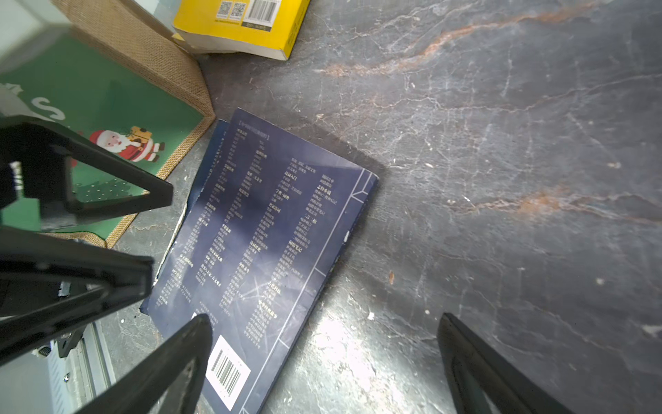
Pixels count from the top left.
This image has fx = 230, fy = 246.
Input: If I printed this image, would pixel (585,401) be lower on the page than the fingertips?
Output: yes
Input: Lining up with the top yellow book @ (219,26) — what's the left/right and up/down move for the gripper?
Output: 11.0 cm left, then 13.0 cm up
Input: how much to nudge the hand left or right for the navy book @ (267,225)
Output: 4.3 cm left
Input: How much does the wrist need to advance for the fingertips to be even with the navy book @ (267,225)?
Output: roughly 8.0 cm
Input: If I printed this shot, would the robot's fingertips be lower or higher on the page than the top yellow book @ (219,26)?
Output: lower
